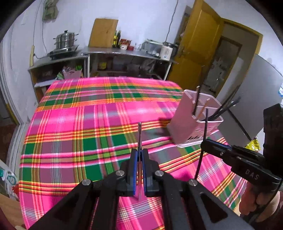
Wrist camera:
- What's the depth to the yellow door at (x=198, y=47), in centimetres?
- 120.6 cm
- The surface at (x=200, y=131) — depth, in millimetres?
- 280 mm
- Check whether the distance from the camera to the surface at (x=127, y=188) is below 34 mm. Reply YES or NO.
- NO
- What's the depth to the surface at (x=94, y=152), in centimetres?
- 24.1 cm
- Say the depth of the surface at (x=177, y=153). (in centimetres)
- 29.2 cm
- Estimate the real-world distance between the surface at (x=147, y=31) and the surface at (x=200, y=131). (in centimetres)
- 165.6 cm
